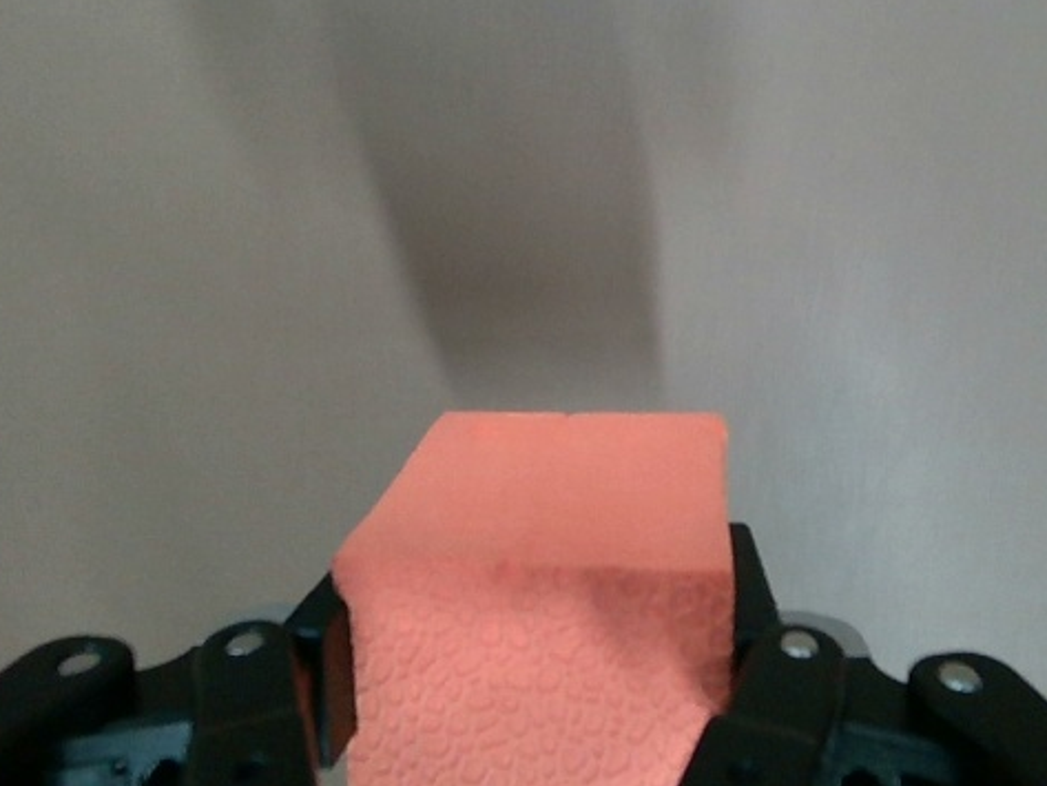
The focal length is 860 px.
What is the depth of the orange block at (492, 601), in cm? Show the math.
True size ≈ 5.6 cm
Edges: (346, 601), (731, 601)
Size in pixels = 731 − 346 = 385 px
Distance = focal length × true size ÷ size in pixels = 860 × 5.6 ÷ 385 = 12.5 cm
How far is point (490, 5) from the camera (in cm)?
22.8
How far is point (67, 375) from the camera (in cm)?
26.4
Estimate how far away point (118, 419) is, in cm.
26.7
